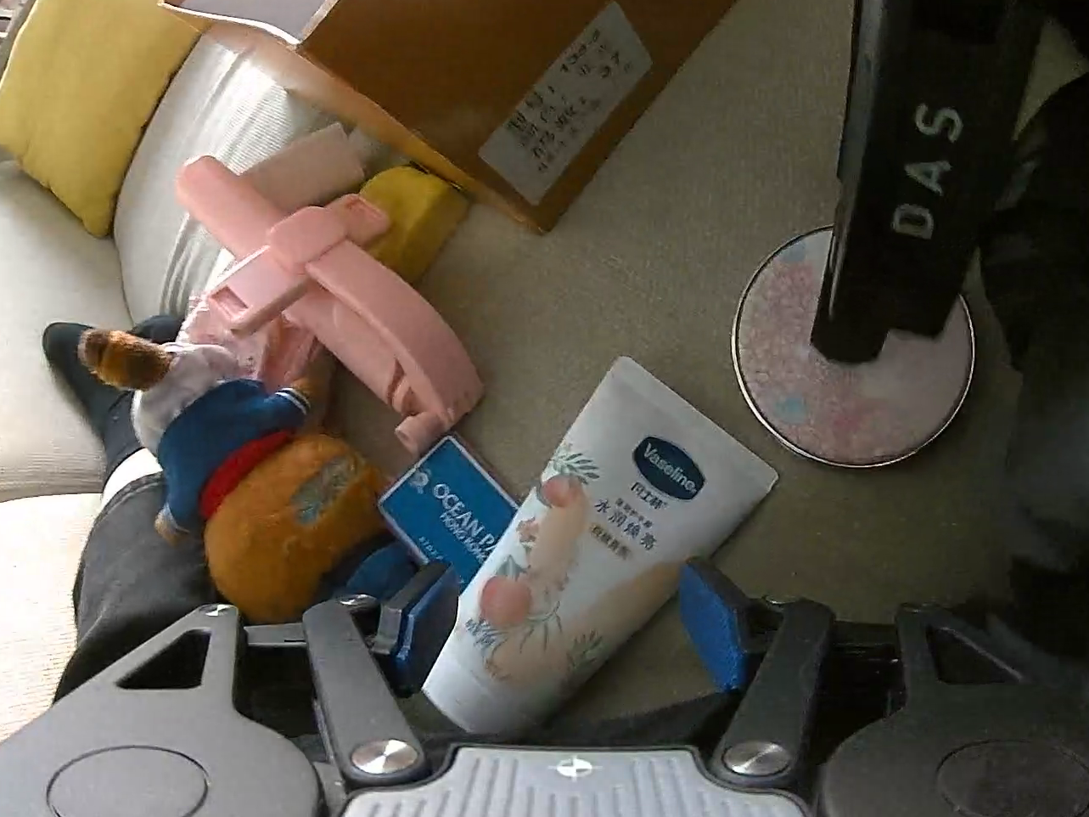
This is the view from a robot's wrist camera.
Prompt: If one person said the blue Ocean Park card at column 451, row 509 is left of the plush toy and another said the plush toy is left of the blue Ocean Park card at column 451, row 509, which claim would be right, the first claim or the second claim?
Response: the second claim

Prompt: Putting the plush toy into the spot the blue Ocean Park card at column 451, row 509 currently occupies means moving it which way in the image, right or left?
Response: right

